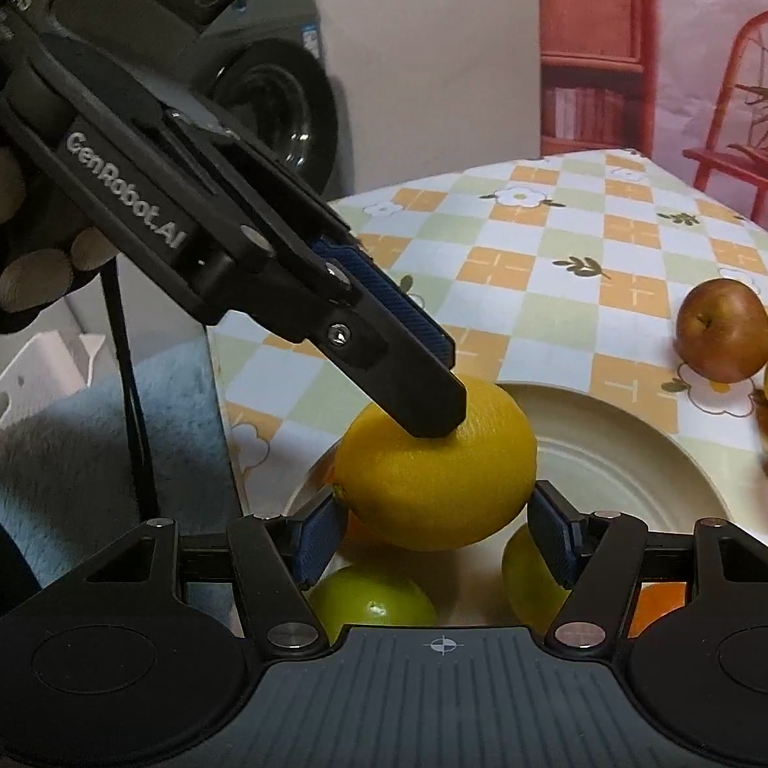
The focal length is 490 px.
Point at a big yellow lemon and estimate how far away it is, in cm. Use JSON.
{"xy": [451, 491], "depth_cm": 12.2}
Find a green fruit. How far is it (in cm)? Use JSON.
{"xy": [534, 594], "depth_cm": 14.0}
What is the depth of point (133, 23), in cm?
10.7
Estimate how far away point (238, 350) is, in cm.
32.6
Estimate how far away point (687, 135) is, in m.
0.719
